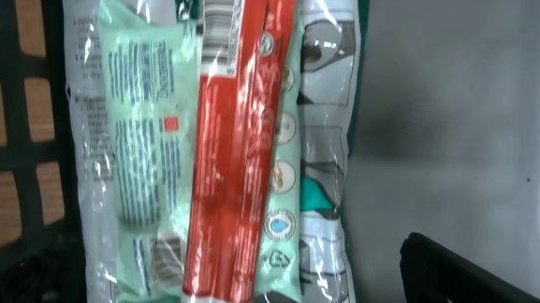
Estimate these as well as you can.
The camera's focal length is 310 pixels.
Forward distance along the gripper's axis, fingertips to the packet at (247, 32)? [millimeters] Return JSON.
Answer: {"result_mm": 37}
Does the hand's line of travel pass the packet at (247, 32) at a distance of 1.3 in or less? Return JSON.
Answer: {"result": false}
